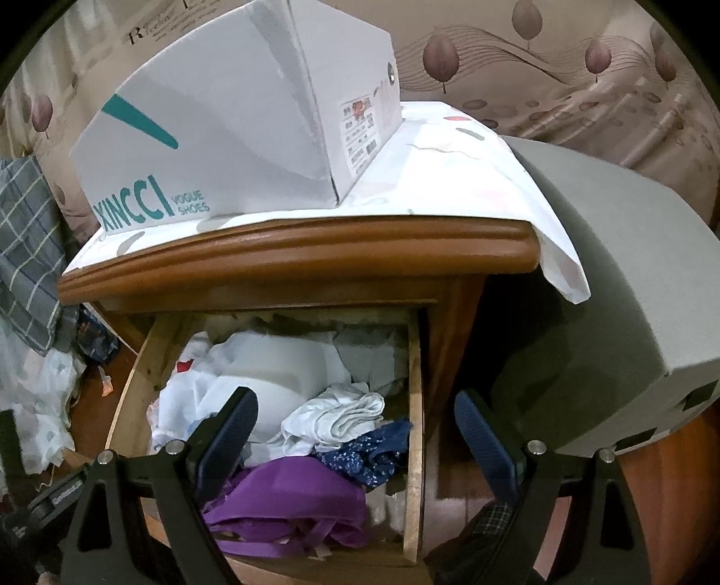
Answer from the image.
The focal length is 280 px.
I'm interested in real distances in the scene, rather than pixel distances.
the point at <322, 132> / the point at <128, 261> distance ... 0.17 meters
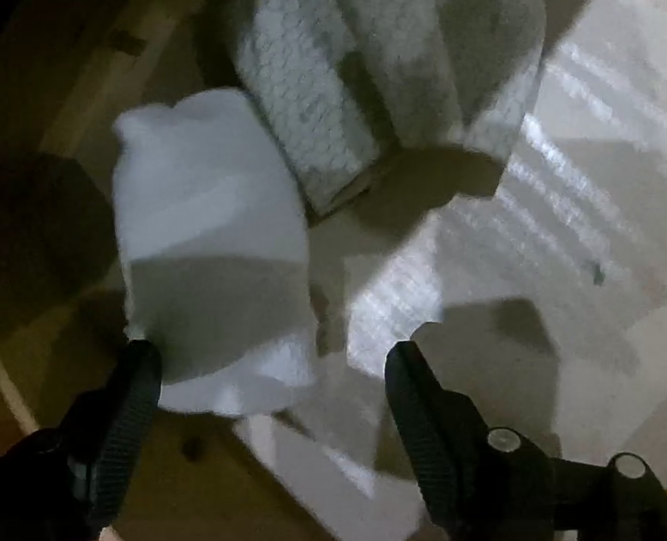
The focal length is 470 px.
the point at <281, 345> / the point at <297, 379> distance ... 0.01 meters
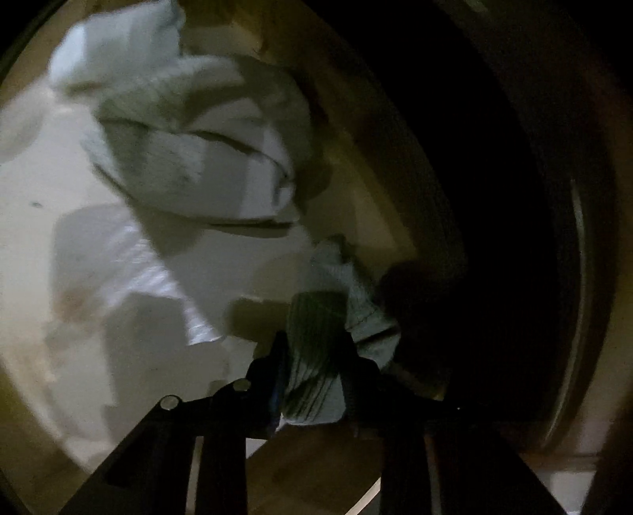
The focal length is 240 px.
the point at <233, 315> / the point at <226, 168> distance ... 0.07 meters
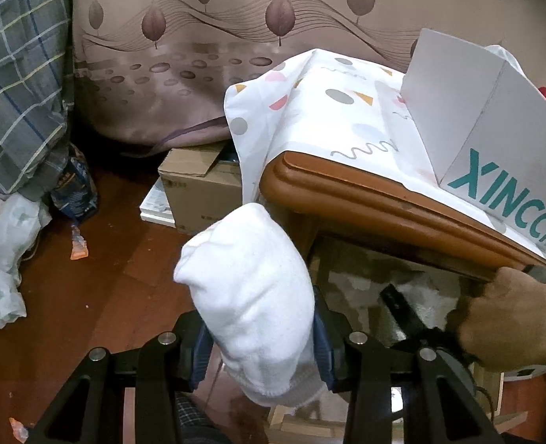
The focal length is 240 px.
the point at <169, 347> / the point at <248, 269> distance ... 0.04 meters
